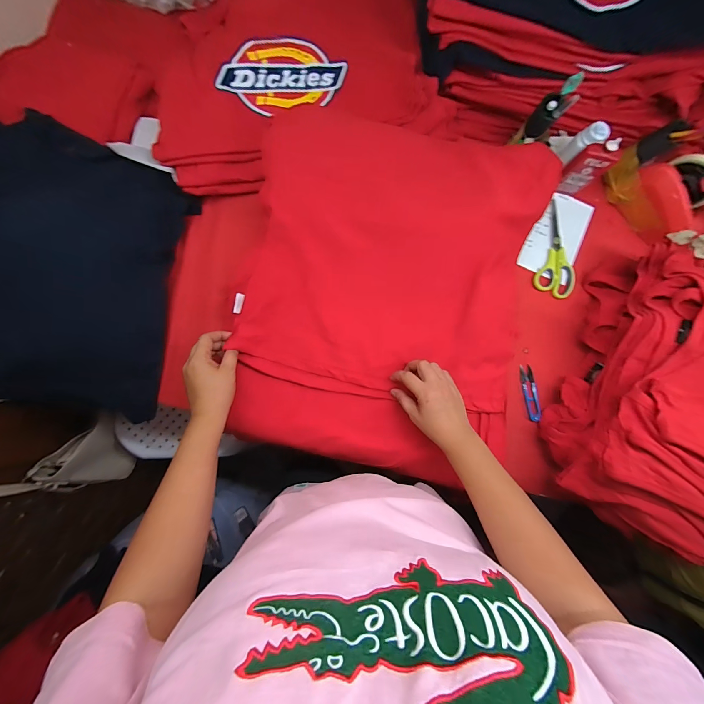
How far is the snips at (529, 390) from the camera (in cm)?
56.8
